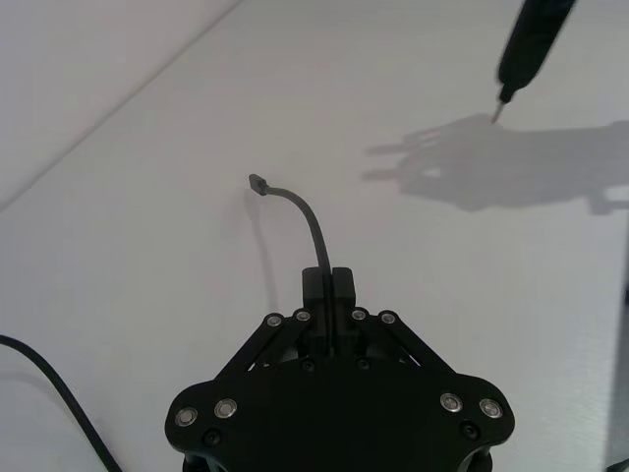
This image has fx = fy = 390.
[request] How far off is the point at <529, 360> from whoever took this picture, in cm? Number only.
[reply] 21.7
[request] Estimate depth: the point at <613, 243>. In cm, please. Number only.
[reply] 25.1
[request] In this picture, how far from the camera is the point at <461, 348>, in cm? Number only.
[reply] 22.9
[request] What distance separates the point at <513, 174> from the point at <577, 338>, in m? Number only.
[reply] 0.135
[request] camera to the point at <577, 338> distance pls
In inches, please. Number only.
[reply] 8.7
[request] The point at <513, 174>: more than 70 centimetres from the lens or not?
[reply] no
